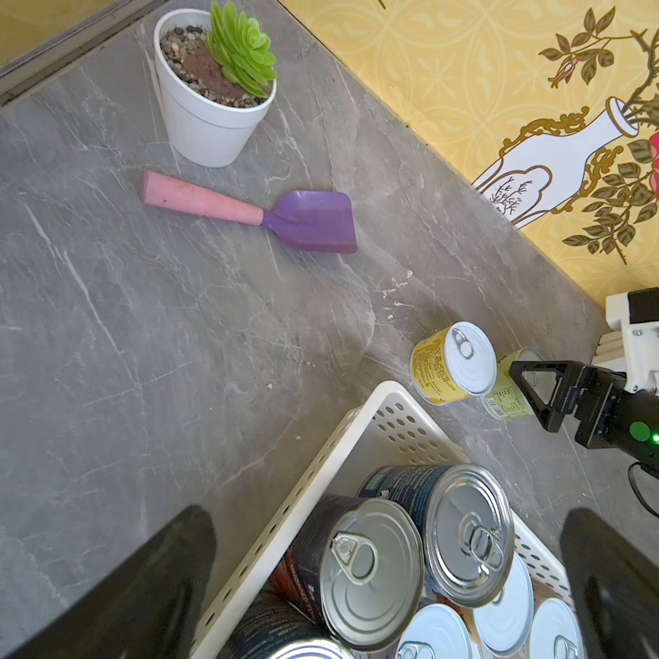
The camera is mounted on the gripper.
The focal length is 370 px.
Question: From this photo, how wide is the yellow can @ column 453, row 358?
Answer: about 9.3 centimeters

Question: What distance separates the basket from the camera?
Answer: about 35.6 centimeters

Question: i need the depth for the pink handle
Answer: about 30.5 centimeters

